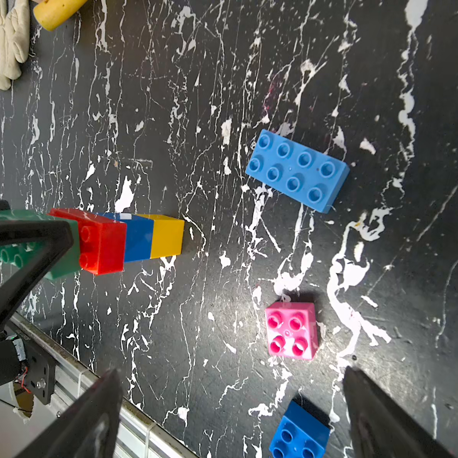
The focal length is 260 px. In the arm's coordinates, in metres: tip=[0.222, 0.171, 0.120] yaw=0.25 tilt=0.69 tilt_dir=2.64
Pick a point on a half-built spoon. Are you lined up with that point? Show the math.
Half-built spoon: at (124, 240)
Spot straight below the gripper: (306, 314)
Offset right in the image ≈ -0.105 m
Offset up in the image ≈ 0.044 m
Image right, in the arm's axes = (cos(yaw), sin(yaw)) = (cos(0.25), sin(0.25)) = (0.969, 0.247)
Image up, in the arm's axes = (-sin(yaw), cos(yaw)) = (-0.247, 0.969)
Move = offset right × image right + offset up × image up = -0.105 × (0.969, 0.247) + 0.044 × (-0.247, 0.969) = (-0.113, 0.017) m
Goal = tip + move = (0.222, 0.171) + (-0.113, 0.017) = (0.109, 0.188) m
Distance to move = √((-0.113)² + 0.017²) = 0.114 m
Lined up (within 0.02 m)? 0.114 ≥ 0.02, so no
